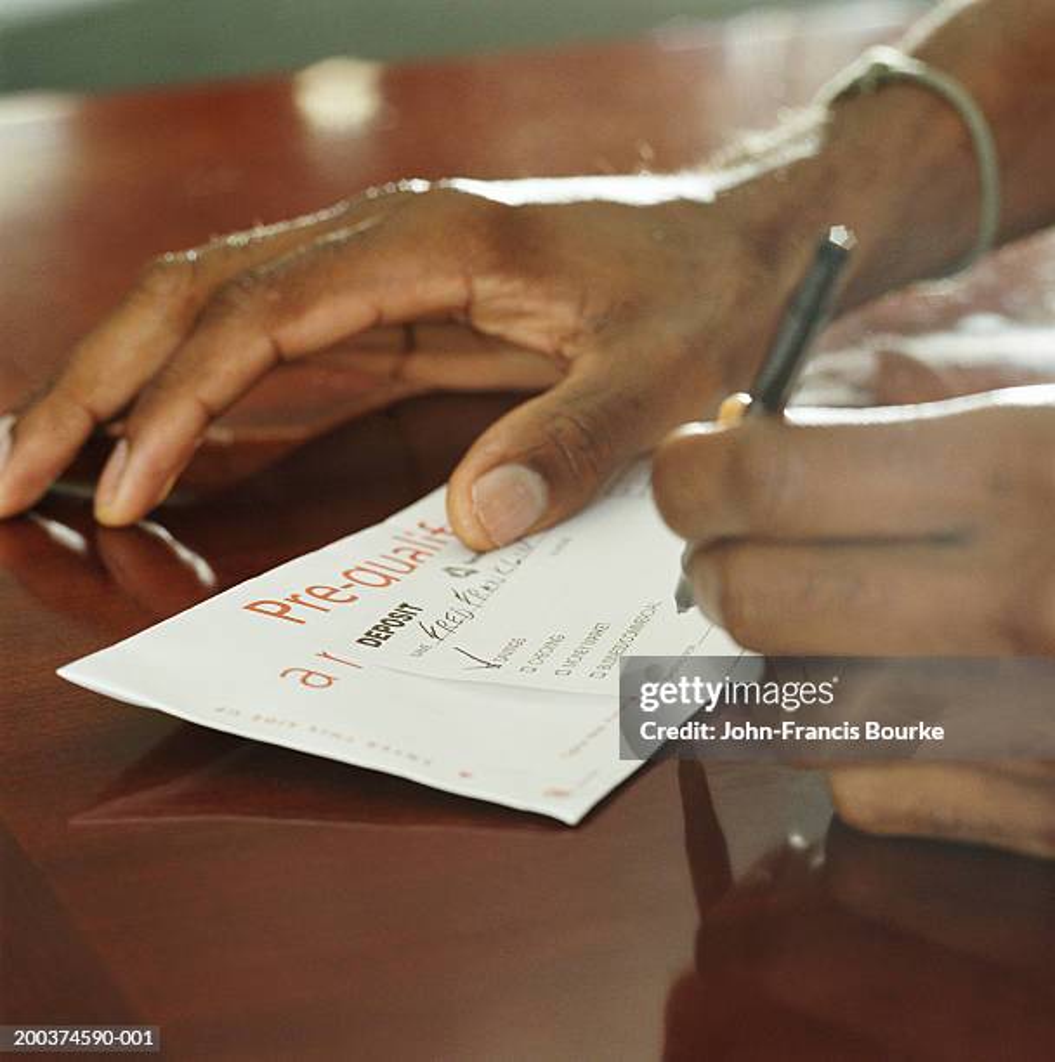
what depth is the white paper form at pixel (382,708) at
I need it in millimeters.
524 mm
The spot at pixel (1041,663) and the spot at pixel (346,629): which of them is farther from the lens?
the spot at pixel (346,629)
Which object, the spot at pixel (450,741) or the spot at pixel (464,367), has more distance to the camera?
the spot at pixel (464,367)
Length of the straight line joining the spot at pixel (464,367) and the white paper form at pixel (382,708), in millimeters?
237 mm
